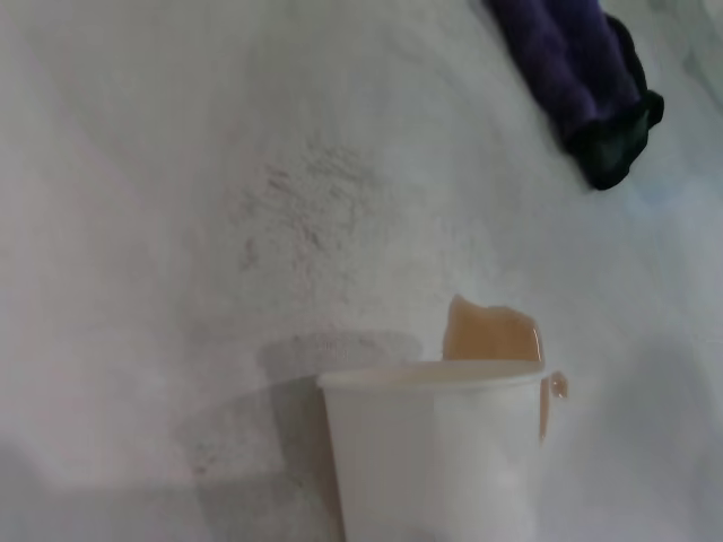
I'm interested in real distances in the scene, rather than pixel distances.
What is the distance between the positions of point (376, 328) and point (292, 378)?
4.2 cm

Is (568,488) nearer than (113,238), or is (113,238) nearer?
(113,238)

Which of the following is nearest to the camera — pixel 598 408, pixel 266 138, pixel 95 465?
pixel 95 465

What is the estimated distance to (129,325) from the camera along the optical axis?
0.698 ft

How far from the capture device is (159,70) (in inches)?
9.35

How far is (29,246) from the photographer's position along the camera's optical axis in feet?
0.663

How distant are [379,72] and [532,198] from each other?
98mm

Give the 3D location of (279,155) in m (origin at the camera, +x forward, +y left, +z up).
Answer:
(0.257, 0.028, 0.044)

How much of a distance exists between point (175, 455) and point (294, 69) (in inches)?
5.94

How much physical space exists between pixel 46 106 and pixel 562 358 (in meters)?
0.237

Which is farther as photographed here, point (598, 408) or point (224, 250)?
point (598, 408)

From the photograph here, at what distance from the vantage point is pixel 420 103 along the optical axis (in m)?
0.305

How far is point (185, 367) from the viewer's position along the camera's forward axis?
8.65 inches

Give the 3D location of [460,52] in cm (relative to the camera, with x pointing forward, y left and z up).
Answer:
(32.6, -5.0, 10.5)

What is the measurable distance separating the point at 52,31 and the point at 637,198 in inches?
11.92

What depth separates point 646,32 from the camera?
1.395ft

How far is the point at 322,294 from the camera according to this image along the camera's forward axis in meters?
0.255

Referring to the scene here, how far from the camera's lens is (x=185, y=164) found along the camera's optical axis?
23.5 centimetres

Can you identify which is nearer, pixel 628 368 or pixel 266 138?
pixel 266 138

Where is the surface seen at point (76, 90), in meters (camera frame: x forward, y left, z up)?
(0.220, 0.088, 0.058)

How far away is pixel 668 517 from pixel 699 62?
0.965 feet

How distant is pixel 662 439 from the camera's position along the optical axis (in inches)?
13.83

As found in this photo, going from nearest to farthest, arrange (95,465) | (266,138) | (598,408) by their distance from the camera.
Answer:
1. (95,465)
2. (266,138)
3. (598,408)
